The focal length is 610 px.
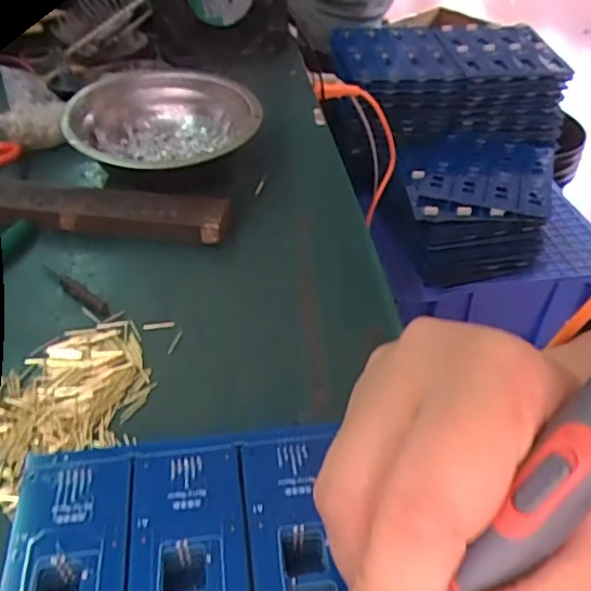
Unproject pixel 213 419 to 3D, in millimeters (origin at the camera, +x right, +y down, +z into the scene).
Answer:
(-36, 54, 265)

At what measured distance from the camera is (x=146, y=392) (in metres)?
0.276

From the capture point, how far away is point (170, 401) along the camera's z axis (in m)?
0.273

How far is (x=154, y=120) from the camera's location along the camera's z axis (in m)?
0.453

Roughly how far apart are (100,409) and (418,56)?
847mm

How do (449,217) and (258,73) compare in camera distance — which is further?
(449,217)

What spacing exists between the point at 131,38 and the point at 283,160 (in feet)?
0.883

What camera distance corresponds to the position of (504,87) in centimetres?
91.3

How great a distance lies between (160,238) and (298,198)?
102 mm

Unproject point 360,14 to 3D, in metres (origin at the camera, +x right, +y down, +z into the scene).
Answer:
(0.136, -0.584, 1.258)

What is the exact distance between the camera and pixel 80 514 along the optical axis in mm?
213

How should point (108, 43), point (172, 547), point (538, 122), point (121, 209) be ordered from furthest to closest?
point (538, 122) > point (108, 43) > point (121, 209) > point (172, 547)

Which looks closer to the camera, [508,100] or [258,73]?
[258,73]

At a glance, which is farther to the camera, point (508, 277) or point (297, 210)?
point (508, 277)

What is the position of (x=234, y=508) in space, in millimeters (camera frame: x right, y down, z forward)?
(-22, 76, 216)

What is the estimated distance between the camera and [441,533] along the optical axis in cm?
11.8

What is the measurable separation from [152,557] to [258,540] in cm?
3.6

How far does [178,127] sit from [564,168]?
1123 millimetres

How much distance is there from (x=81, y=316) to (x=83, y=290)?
17mm

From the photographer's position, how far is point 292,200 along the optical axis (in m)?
0.410

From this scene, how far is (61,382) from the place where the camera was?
0.280 metres

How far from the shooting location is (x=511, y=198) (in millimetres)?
782

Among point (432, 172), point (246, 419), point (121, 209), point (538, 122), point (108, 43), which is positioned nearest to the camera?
point (246, 419)
